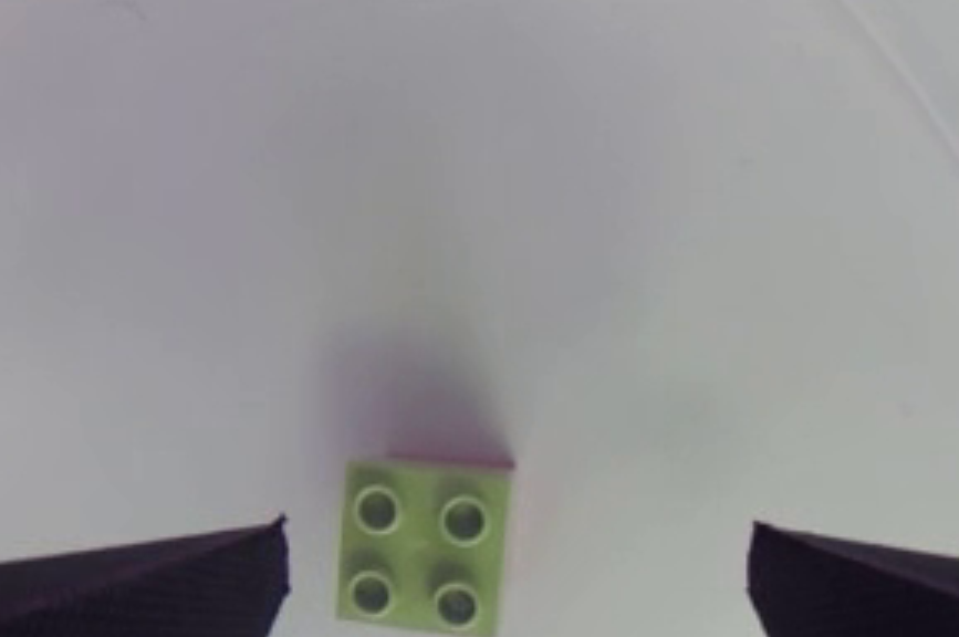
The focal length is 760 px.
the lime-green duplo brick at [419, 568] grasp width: 3.1 cm.
